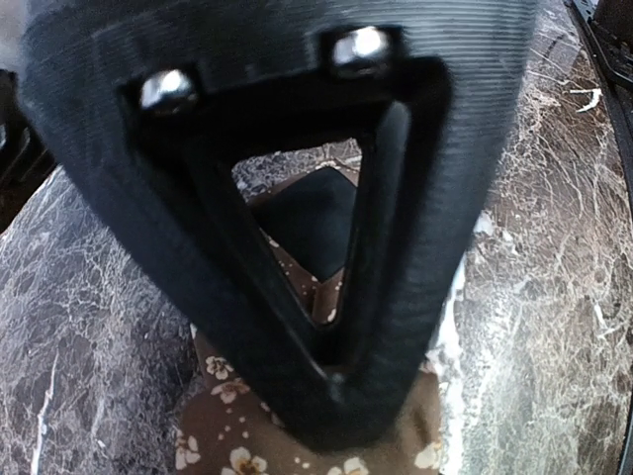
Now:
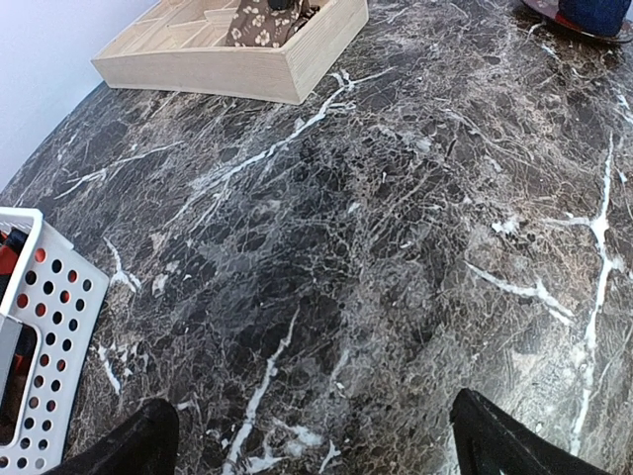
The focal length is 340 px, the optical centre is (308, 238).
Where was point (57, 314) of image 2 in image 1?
out of view
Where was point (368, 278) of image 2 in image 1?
[119, 307]
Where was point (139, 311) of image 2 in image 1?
out of view
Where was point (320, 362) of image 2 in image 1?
[80, 416]
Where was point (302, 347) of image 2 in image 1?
[63, 399]
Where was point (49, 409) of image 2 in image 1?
out of view
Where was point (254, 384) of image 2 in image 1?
[31, 444]
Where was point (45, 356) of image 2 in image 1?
out of view
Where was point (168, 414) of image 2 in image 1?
on the gripper
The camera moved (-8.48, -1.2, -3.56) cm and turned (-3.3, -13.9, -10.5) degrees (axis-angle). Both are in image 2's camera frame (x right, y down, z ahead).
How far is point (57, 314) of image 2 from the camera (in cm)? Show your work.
In image 1: out of view, so can't triangulate
Depth by eye ~ 17.3 cm
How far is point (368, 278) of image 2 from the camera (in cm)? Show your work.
In image 1: (119, 307)
Lens distortion: too large to triangulate
Depth by eye ~ 18.3 cm
